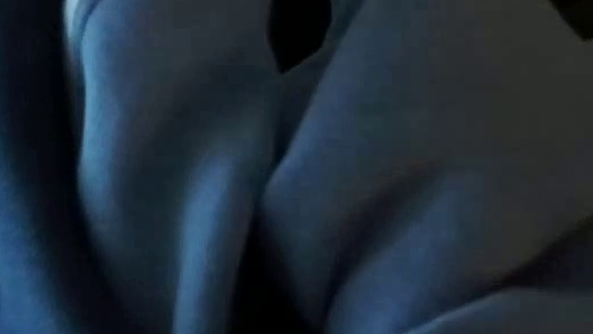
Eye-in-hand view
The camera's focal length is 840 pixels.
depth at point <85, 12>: 14.8 centimeters
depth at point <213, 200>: 14.0 centimeters
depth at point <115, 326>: 14.5 centimeters
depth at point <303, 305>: 14.0 centimeters
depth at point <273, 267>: 14.2 centimeters
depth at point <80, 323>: 14.2 centimeters
